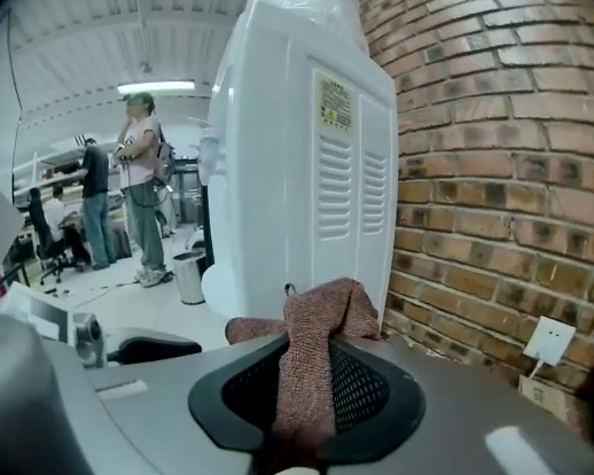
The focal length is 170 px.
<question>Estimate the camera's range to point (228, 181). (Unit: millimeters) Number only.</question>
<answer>145</answer>
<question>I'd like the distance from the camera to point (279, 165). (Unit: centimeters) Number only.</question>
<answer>15.8</answer>
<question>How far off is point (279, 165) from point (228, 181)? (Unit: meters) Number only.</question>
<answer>0.048</answer>
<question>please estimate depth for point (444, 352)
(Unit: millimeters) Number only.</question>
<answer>292</answer>
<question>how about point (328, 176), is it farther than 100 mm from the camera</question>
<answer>Yep</answer>
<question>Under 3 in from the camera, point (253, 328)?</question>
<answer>Nope</answer>
